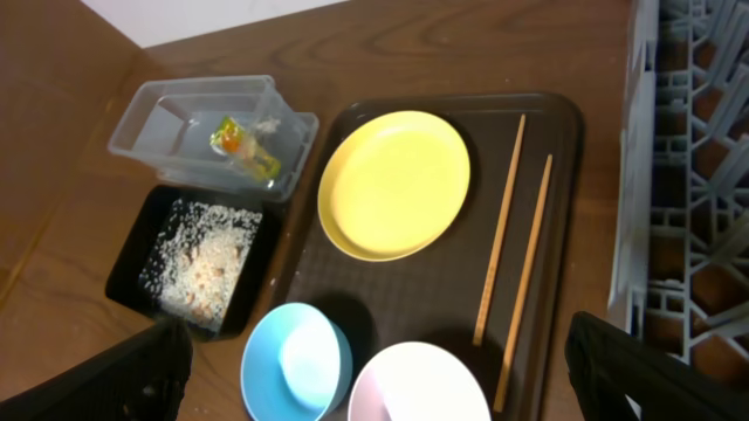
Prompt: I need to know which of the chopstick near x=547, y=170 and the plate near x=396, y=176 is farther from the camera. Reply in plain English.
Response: Between the plate near x=396, y=176 and the chopstick near x=547, y=170, the one that lies farther from the camera is the plate.

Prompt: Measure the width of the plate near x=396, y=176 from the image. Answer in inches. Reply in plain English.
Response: The real width of the plate near x=396, y=176 is roughly 7.3 inches.

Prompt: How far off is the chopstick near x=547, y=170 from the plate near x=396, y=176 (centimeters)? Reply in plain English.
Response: The distance of the plate near x=396, y=176 from the chopstick near x=547, y=170 is about 16.1 centimeters.

